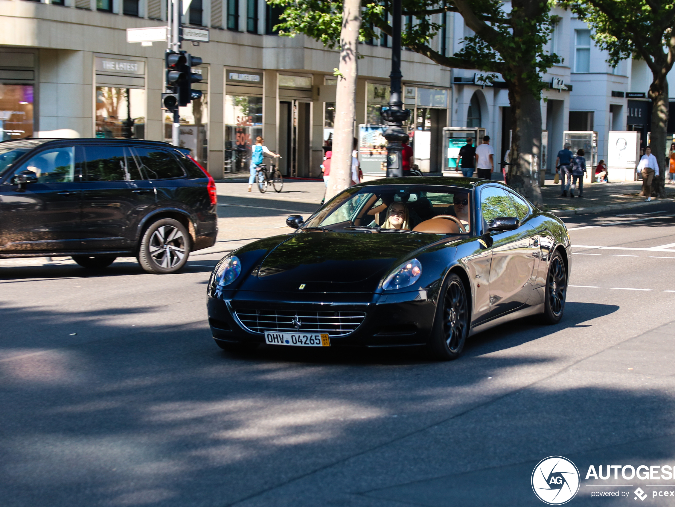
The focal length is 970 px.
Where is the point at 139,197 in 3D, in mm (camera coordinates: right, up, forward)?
(-2635, 749, 12937)

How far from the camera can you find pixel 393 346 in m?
6.89

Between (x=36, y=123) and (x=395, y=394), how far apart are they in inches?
1021

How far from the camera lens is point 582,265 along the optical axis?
1473cm

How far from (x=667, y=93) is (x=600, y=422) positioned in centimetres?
3271

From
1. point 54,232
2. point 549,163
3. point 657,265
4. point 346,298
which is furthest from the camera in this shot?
point 549,163

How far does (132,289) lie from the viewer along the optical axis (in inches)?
455

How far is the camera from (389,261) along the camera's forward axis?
7.01 meters

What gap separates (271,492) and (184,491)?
39cm

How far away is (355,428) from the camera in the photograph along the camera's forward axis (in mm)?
5403

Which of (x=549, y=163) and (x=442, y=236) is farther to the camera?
(x=549, y=163)

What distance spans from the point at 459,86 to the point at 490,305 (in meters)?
41.3

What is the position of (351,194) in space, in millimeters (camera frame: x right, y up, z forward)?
(120, 517, 8485)

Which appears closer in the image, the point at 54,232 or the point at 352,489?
the point at 352,489

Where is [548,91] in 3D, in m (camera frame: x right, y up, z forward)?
(11.58, 8.87, 53.45)

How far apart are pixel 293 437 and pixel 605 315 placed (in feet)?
18.1

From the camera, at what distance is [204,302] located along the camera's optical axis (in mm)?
10483

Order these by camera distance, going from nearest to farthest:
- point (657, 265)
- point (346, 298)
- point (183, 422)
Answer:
point (183, 422)
point (346, 298)
point (657, 265)

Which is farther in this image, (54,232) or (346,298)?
(54,232)

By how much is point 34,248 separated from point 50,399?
6530 mm

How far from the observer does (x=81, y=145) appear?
12.7 m

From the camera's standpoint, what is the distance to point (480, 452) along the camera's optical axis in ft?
16.3

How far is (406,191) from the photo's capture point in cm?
831
